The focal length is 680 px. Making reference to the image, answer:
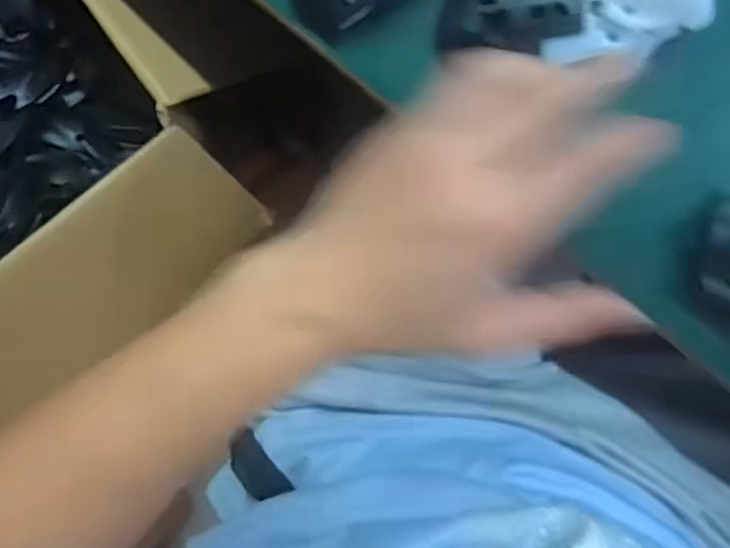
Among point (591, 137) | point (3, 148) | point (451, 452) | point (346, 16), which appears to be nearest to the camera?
point (591, 137)

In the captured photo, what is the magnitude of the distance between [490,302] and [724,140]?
0.702 ft

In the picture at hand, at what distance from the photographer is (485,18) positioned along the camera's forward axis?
1.084 ft

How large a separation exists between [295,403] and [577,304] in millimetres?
233

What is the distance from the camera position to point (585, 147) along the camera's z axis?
0.271 metres

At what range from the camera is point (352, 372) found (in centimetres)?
46.8

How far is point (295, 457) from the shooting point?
0.452 m

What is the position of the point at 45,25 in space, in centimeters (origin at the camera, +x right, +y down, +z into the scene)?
(-29.4, -22.6, 57.3)

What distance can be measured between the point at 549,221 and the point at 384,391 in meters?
0.217

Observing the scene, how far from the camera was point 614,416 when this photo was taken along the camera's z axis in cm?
47.2

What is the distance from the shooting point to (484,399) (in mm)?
459

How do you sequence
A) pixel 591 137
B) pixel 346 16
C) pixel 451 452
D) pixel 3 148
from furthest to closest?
pixel 3 148, pixel 451 452, pixel 346 16, pixel 591 137

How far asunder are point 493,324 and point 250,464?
0.792ft

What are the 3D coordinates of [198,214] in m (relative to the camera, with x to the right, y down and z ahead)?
(-0.123, -0.044, 0.486)

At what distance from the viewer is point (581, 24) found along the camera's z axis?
32.1cm

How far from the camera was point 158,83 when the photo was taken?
445 millimetres

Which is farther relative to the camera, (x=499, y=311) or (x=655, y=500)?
(x=655, y=500)

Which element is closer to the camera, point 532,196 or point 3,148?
point 532,196

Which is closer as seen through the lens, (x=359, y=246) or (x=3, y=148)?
(x=359, y=246)

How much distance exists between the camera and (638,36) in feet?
1.073

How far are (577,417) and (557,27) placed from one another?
25.3 cm

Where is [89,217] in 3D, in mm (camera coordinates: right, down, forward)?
(-195, -40, 461)

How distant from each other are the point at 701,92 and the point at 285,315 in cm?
28.1
